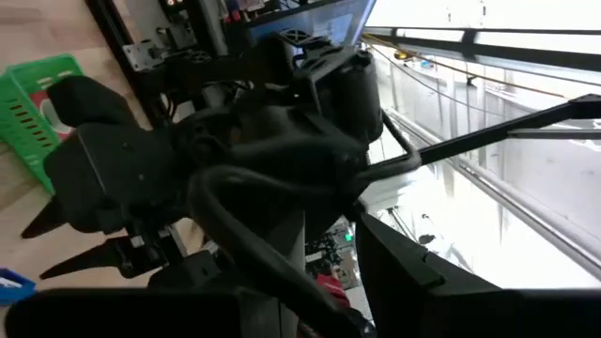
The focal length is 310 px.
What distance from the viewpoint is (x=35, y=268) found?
329 mm

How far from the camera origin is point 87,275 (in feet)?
1.294

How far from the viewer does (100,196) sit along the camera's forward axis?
6.70 inches

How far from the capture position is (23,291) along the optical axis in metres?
0.303

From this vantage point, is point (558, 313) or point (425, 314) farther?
point (425, 314)

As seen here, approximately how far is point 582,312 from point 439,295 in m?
0.021

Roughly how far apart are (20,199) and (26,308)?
41.4 centimetres

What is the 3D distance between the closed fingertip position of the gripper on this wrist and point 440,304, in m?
0.059

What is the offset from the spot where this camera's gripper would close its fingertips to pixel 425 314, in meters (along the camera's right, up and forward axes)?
(0.013, -0.008, -0.053)

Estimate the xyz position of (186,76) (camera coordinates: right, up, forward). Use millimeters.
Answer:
(-228, 186, 591)

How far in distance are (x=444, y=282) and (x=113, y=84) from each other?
70.2cm

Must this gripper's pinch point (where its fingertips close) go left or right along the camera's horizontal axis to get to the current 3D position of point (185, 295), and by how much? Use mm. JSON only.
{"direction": "left", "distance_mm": 24}

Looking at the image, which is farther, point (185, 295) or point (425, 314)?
point (425, 314)

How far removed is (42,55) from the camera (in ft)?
1.432

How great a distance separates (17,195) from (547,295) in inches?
18.08

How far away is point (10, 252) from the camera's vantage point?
31.0cm

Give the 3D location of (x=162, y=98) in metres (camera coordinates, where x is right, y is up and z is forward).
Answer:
(-0.316, 0.166, 0.681)

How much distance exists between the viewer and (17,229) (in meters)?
0.324

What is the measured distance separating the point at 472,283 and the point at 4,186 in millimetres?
444

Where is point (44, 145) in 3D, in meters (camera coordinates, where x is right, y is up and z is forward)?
(-0.297, 0.030, 0.346)

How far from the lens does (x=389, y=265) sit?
0.074 meters

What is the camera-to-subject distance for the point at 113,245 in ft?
0.737
